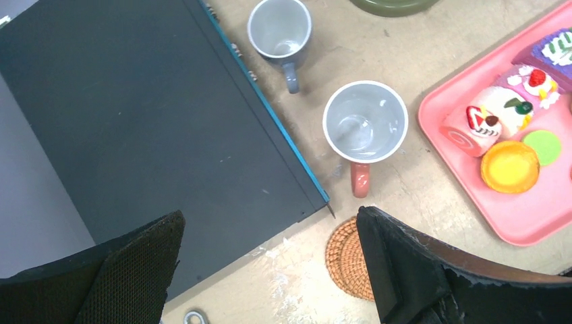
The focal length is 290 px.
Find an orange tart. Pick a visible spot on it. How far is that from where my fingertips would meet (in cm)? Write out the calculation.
Where the fingertips would meet: pixel (275, 214), depth ≈ 14.8 cm
Orange tart: pixel (509, 163), depth ≈ 33.8 cm
Ahead = object depth - fingertip depth = 33.8 - 14.8 = 19.0 cm
Right of the fingertips ≈ 26.6 cm
Down from the fingertips ≈ -2.6 cm
Distance = sqrt(ahead^2 + right^2 + down^2) = sqrt(19.0^2 + 26.6^2 + (-2.6)^2) = 32.8 cm
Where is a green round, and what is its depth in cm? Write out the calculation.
Pixel: (541, 140)
Edge pixels: (533, 131), (555, 159)
Apparent size = sqrt((555 - 533)^2 + (159 - 131)^2) = 36 px
Real size ≈ 4.2 cm
Depth = focal length * real size / apparent size = 290 * 4.2 / 36 = 33.8 cm
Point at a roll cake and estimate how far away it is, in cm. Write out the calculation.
Pixel: (471, 127)
Edge pixels: (452, 112), (492, 144)
Apparent size = sqrt((492 - 452)^2 + (144 - 112)^2) = 51 px
Real size ≈ 5.7 cm
Depth = focal length * real size / apparent size = 290 * 5.7 / 51 = 32.4 cm
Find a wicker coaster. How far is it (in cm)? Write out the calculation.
Pixel: (344, 254)
Edge pixels: (338, 228), (353, 296)
Apparent size = sqrt((353 - 338)^2 + (296 - 228)^2) = 70 px
Real size ≈ 8.9 cm
Depth = focal length * real size / apparent size = 290 * 8.9 / 70 = 36.9 cm
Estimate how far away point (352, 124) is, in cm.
37.7
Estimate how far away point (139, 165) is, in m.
0.372
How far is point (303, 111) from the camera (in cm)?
39.2
